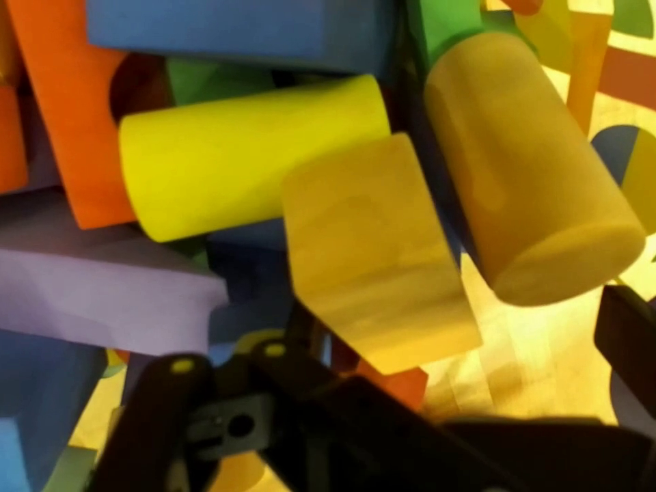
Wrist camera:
Q: Is point 544,346 or is the yellow block seen at 247,158 the farther one from the camera? Answer in a sentence.
A: Between the yellow block seen at 247,158 and point 544,346, the one that lies farther from the camera is point 544,346.
Q: What's the range from the camera to point 176,270? Answer in a sentence.
A: From where the picture was taken, point 176,270 is about 16.9 cm away.
Q: Say whether the orange-red block seen at 80,137 sits closer to the lens than the ochre block seen at 371,232 does. (yes/no)
A: No
Q: distance camera point 520,458
Answer in a sentence.
A: The camera sees point 520,458 at a depth of 8.2 cm.
